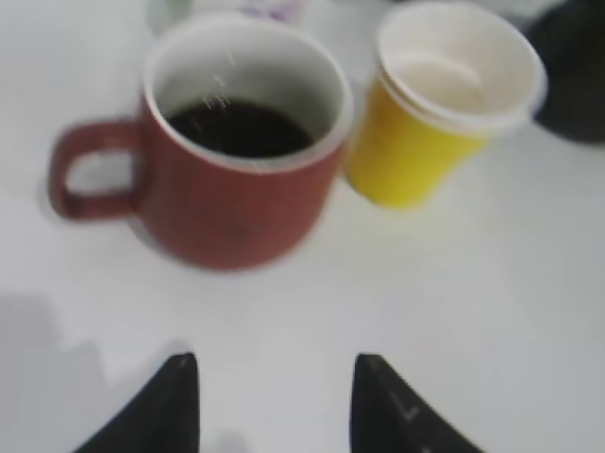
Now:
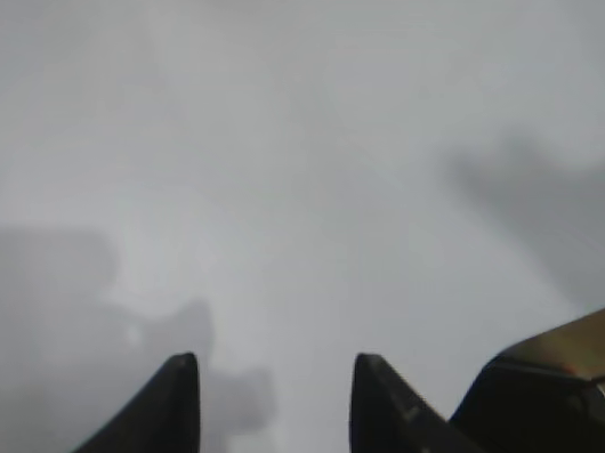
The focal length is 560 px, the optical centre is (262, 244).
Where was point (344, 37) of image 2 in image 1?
hidden
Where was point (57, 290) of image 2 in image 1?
out of view
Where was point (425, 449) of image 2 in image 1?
on the gripper
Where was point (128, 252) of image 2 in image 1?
out of view
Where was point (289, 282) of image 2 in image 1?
out of view
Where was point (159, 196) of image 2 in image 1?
out of view
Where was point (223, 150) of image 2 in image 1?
out of view
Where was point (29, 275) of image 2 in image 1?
out of view
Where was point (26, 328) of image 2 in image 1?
out of view
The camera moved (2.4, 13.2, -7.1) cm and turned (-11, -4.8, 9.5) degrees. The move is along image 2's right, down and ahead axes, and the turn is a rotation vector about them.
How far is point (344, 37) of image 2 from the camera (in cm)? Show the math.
Same point in image 1: hidden, so can't triangulate
Estimated depth ≈ 30.6 cm
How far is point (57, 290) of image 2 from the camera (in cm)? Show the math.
Same point in image 1: out of view, so can't triangulate
Estimated depth ≈ 26.1 cm
